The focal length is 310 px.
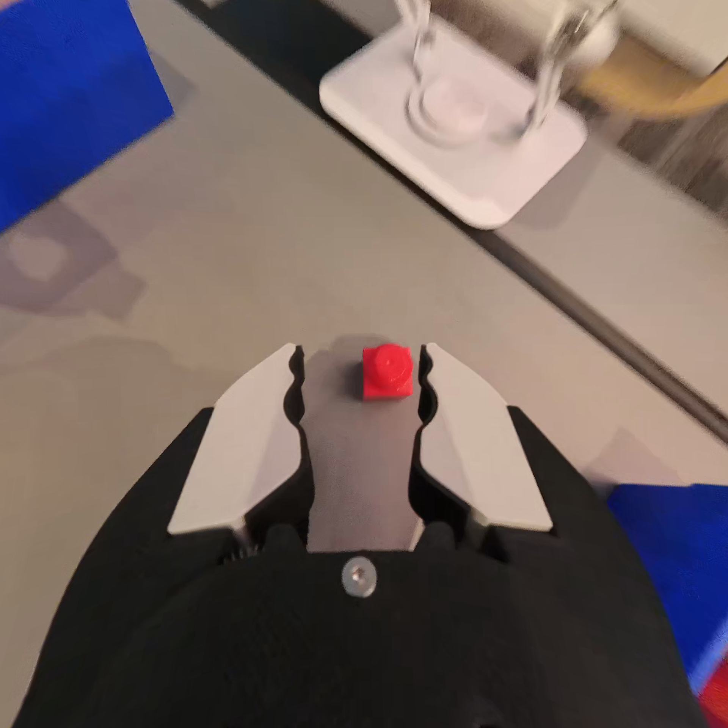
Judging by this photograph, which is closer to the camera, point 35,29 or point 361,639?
point 361,639

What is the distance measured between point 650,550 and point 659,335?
17.7 cm

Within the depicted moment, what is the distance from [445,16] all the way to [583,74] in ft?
1.066

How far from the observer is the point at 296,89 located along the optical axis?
0.983 feet

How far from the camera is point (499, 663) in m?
0.041

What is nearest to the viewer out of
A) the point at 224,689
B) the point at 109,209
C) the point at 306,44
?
the point at 224,689

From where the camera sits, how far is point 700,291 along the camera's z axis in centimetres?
26.0

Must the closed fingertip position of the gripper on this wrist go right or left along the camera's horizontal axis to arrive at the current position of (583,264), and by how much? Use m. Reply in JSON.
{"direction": "right", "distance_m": 0.191}

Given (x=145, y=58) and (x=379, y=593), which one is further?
(x=145, y=58)

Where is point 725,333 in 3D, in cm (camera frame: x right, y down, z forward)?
(29.8, -2.5, 25.2)

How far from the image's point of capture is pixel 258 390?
0.099 metres

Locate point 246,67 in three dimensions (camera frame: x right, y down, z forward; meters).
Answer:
(-0.117, -0.295, 0.304)

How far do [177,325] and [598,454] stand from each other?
0.332m

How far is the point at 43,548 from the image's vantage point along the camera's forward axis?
199 millimetres

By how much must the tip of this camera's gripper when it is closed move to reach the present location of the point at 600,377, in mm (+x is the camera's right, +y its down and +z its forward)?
(186, 17, 94)

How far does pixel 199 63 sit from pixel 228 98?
5.4 centimetres

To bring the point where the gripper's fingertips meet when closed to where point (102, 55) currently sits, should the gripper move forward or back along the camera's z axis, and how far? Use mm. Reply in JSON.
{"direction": "forward", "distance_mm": 73}

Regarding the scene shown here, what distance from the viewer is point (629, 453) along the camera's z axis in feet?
0.740

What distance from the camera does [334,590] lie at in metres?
0.049

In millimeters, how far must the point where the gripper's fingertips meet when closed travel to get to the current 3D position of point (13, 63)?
285

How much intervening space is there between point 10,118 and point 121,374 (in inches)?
7.26

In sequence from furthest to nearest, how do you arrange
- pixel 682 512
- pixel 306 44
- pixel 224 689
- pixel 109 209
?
pixel 306 44 → pixel 109 209 → pixel 682 512 → pixel 224 689

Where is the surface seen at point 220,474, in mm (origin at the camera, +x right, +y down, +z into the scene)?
(-34, 26, 72)

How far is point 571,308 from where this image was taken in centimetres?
25.3

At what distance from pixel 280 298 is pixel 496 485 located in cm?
21.7

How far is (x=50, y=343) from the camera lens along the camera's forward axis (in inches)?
9.06
